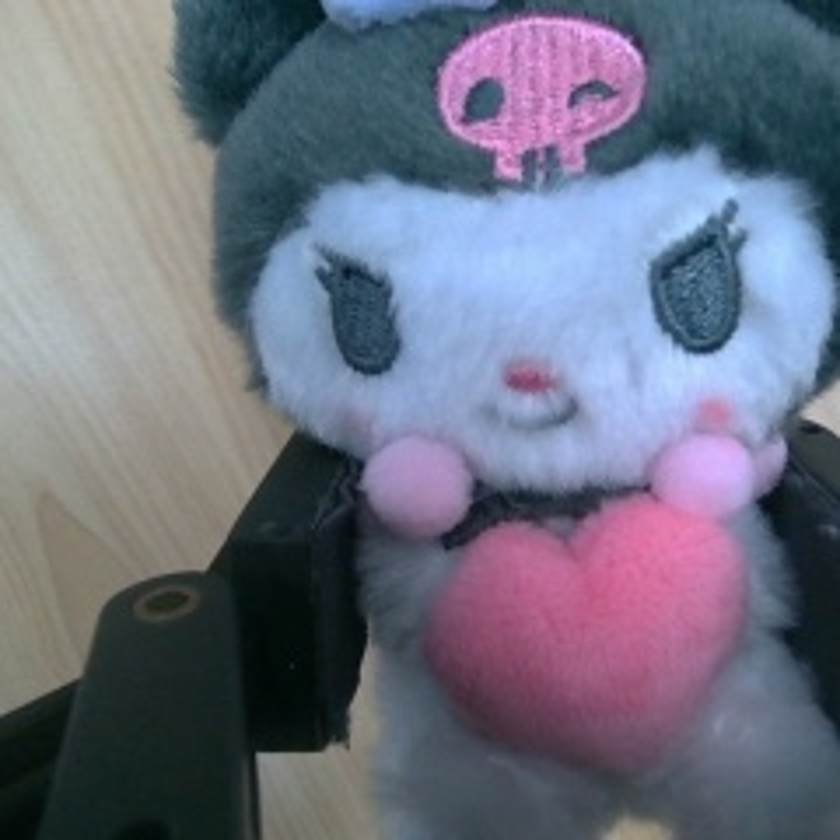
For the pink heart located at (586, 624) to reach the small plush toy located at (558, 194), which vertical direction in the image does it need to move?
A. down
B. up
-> B. up
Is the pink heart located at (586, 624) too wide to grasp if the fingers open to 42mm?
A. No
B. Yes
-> A. No
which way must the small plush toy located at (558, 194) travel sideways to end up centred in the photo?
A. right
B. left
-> B. left
